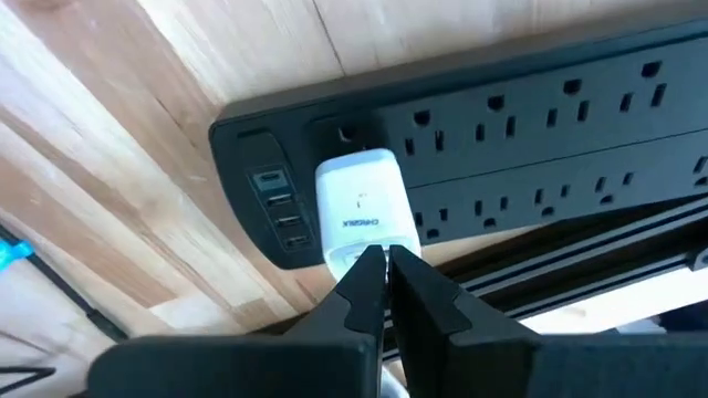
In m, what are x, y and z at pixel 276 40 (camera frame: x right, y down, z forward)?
(-0.035, -0.070, 0.158)

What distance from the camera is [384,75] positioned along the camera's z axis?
15.8 cm

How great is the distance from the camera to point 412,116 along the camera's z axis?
150 mm

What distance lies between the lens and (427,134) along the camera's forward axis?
15.6 cm

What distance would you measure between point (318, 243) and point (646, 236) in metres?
0.220

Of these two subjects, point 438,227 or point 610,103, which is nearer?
point 610,103

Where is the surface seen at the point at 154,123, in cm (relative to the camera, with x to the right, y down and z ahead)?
(-9.7, -3.7, 17.4)

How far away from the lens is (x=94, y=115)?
168 mm

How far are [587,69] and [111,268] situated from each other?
0.922 feet

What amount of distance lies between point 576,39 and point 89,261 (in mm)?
289

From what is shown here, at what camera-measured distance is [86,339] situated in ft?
0.886

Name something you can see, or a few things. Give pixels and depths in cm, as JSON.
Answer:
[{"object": "black power strip", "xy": [531, 123], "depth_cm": 15.7}, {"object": "white charger block", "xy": [363, 217], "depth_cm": 13.2}]

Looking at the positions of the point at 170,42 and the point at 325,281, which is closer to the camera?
the point at 170,42

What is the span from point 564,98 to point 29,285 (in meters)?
0.323

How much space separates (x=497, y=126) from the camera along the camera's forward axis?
15.6cm

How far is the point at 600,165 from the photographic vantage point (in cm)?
17.5

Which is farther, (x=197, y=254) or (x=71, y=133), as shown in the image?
(x=197, y=254)

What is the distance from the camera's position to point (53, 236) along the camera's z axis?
207mm
